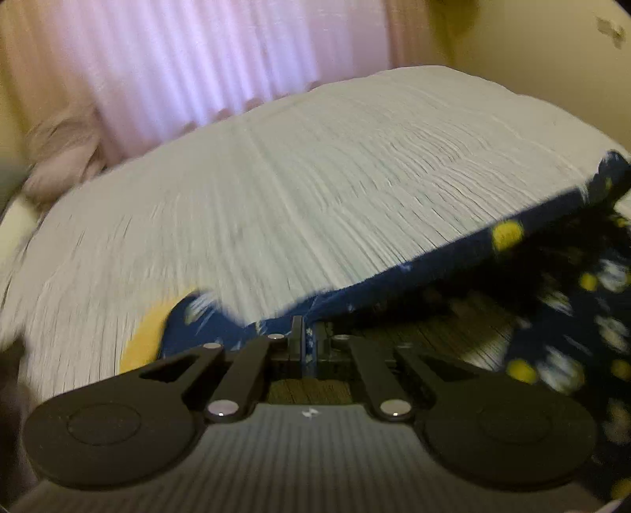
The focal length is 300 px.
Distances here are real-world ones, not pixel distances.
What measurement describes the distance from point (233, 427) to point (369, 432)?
0.098ft

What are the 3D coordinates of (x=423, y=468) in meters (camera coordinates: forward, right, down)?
(0.046, 0.021, 0.038)

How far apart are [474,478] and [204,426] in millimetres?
57

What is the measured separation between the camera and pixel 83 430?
1.88 inches

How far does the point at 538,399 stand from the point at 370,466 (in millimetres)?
49

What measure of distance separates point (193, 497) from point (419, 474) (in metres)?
0.041

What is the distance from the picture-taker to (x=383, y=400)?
68 millimetres

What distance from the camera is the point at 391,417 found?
0.062 m

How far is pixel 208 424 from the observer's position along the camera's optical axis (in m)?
0.061

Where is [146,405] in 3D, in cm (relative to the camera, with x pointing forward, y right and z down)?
(6.1, -4.0, 3.3)

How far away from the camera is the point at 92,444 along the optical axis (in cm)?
4.5

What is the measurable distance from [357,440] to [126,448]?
49 millimetres

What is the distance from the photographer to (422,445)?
0.053 meters

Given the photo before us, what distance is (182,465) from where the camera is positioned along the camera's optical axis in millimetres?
46

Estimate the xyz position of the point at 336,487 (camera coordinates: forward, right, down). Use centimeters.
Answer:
(4.4, 0.4, 3.8)

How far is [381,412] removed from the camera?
6.3cm

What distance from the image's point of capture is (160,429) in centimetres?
5.4
